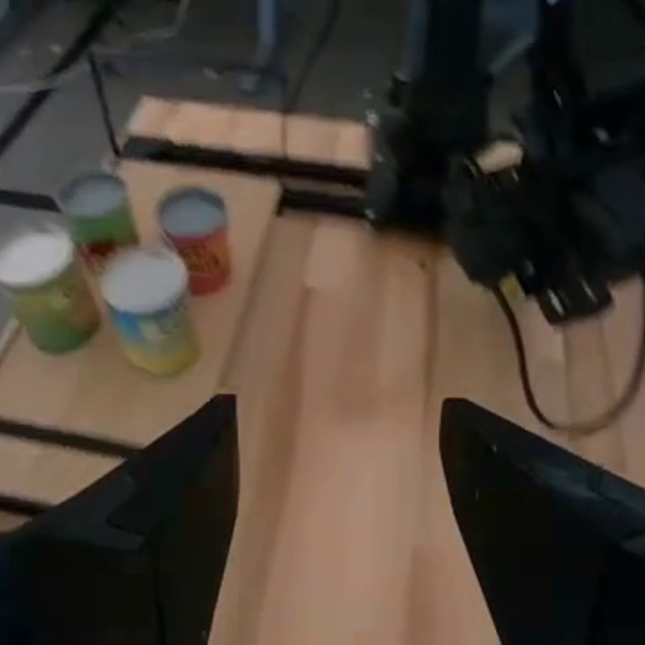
Operator: The round lid at (x=146, y=271): how wide, in meters?
Robot: 0.066
Operator: what is distance of the round lid at (x=146, y=271) to the camera
Use meters.
Robot: 0.455
